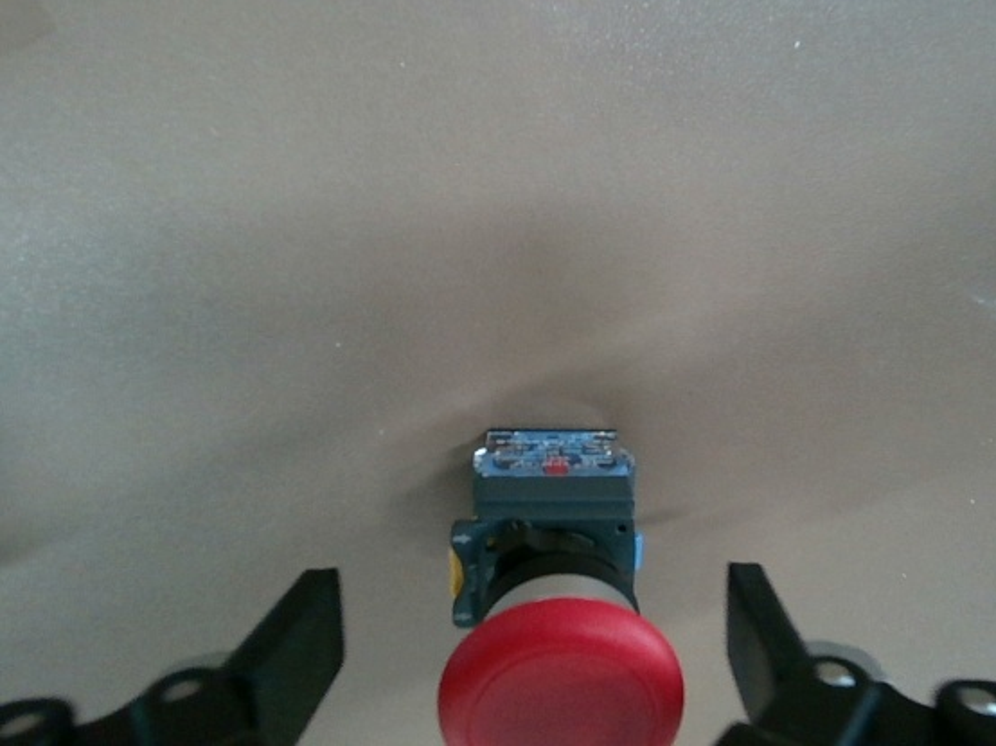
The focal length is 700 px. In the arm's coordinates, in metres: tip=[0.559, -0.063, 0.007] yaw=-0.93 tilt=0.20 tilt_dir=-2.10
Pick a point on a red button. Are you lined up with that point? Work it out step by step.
Red button: pixel (560, 676)
Where the gripper would land: (535, 544)
Gap right in the picture ≈ 0.004 m
Gap up in the picture ≈ 0.026 m (as if seen from straight overhead; perspective puts the point's pixel below the landing spot)
Picture right, in the arm's axes = (cos(yaw), sin(yaw)) = (cos(-0.93), sin(-0.93)) = (0.598, -0.802)
Picture up, in the arm's axes = (-sin(yaw), cos(yaw)) = (0.802, 0.598)
Move = gap right × picture right + gap up × picture up = 0.004 × (0.598, -0.802) + 0.026 × (0.802, 0.598) = (0.023, 0.012) m
Target = tip + move = (0.559, -0.063) + (0.023, 0.012) = (0.582, -0.051) m
Length of the move = √(0.023² + 0.012²) = 0.026 m
Lined up (within 0.02 m)? 0.026 ≥ 0.02, so no
